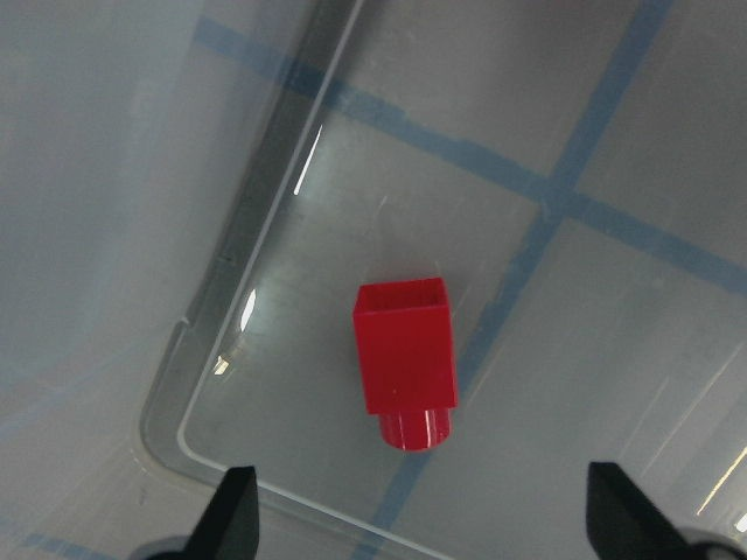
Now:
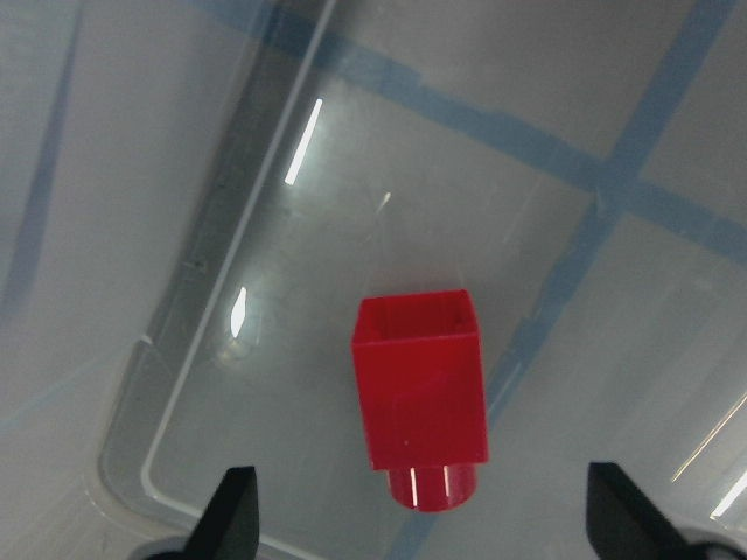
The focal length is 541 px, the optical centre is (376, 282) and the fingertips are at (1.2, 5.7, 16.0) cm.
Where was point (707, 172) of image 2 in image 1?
[625, 186]
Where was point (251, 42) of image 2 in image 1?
[275, 87]
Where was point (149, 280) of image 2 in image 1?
[191, 271]
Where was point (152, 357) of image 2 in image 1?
[189, 335]
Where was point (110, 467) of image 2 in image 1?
[150, 429]
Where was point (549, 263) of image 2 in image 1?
[506, 257]
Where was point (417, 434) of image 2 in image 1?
[403, 384]
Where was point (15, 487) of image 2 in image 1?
[73, 446]
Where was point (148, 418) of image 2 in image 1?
[185, 386]
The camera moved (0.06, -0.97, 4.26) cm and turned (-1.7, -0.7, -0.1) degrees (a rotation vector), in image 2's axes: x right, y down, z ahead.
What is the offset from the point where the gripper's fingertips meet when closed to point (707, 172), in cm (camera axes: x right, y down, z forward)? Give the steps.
In image 1: (625, 186)
Lens distortion: small
With the camera's turn undone = (625, 186) rotated by (1.7, 0.7, 0.1) degrees = (635, 169)
Disparity in x = 635 - 707 = -72 px
Pixels from centre = 635 - 376 = 259 px
Depth = (focal length * move right - pixels from centre * move ahead) / disparity = (541 * 0.06 - 259 * 4.26) / (-72) = (32.46 - 1103.34) / (-72) = -1070.88 / (-72) = 14.9 cm
Right of the camera = (x - centre x) * depth / focal length = (707 - 376) * 14.9 / 541 = 9.1 cm
Down from the camera = (y - centre y) * depth / focal length = (172 - 282) * 14.9 / 541 = -3.0 cm
From the fingertips = (right, down, depth) - fingertips = (9.1, -3.0, 14.9) - (1.2, 5.7, 16.0) = (7.9, -8.7, -1.1) cm
Between the fingers? no
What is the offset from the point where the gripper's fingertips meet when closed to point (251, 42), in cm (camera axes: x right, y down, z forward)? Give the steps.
In image 1: (275, 87)
Lens distortion: small
With the camera's turn undone = (275, 87) rotated by (1.7, 0.7, 0.1) degrees = (281, 69)
Disparity in x = 281 - 251 = 30 px
Pixels from centre = 281 - 376 = -95 px
Depth = (focal length * move right - pixels from centre * move ahead) / disparity = (541 * 0.06 - (-95) * 4.26) / 30 = (32.46 - (-404.7)) / 30 = 437.16 / 30 = 14.6 cm
Right of the camera = (x - centre x) * depth / focal length = (251 - 376) * 14.6 / 541 = -3.4 cm
Down from the camera = (y - centre y) * depth / focal length = (42 - 282) * 14.6 / 541 = -6.5 cm
From the fingertips = (right, down, depth) - fingertips = (-3.4, -6.5, 14.6) - (1.2, 5.7, 16.0) = (-4.6, -12.2, -1.4) cm
Between the fingers? no
